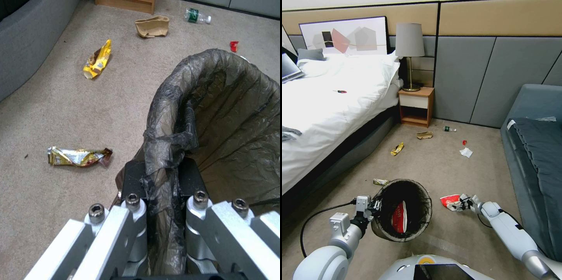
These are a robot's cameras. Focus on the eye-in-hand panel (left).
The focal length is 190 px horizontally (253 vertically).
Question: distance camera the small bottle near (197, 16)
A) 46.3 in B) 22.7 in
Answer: A) 46.3 in

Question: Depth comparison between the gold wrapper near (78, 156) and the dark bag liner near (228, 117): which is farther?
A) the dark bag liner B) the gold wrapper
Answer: B) the gold wrapper

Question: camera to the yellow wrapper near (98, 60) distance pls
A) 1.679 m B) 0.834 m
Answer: B) 0.834 m

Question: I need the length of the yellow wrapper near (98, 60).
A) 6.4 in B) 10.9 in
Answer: A) 6.4 in

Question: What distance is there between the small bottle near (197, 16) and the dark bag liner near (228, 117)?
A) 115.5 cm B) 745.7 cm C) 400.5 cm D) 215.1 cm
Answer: A) 115.5 cm

